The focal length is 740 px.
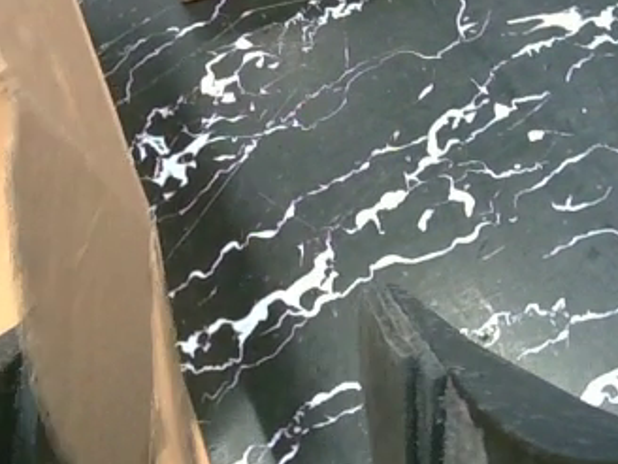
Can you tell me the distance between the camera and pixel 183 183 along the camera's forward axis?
40.1 cm

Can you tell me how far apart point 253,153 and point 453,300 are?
0.427 feet

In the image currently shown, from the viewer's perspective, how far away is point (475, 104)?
0.378 m

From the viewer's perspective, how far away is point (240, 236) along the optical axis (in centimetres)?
38.5

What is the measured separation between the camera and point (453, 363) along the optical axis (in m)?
0.099

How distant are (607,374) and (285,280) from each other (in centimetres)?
15.3

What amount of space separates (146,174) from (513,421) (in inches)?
13.90

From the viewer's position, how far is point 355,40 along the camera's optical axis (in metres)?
0.403

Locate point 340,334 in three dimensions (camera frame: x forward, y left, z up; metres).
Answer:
(0.360, -0.014, -0.049)

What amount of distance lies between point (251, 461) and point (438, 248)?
135mm

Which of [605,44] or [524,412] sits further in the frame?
[605,44]

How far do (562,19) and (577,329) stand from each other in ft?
0.518

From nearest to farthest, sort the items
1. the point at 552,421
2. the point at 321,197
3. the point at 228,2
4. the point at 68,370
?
the point at 552,421 → the point at 68,370 → the point at 321,197 → the point at 228,2

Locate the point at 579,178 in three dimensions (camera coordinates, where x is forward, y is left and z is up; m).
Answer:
(0.357, -0.128, 0.026)

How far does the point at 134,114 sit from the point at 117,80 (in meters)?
0.027

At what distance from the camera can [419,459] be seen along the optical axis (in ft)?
0.327

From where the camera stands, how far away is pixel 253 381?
0.362 meters

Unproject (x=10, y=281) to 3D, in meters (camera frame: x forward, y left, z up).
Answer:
(0.405, 0.166, -0.028)

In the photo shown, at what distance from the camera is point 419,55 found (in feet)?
1.288

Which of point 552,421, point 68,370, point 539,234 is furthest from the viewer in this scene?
point 539,234

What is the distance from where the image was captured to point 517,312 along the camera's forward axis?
1.134 feet

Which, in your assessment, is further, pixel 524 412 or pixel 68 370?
pixel 68 370
